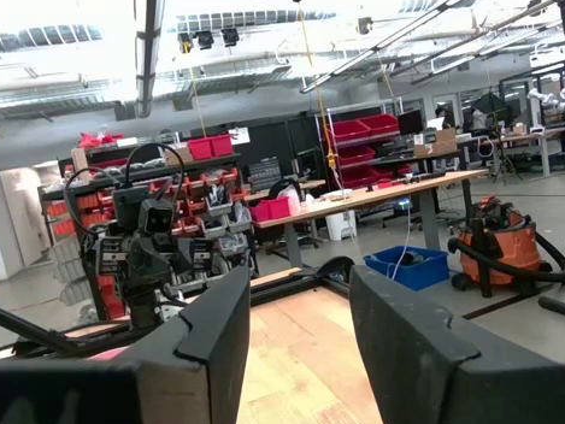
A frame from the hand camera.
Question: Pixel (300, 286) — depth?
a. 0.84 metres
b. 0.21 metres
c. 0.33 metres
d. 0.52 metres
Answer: a. 0.84 metres

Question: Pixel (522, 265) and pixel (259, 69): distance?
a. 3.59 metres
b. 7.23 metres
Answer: a. 3.59 metres

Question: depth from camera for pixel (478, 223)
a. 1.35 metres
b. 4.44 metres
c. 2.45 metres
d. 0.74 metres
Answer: c. 2.45 metres

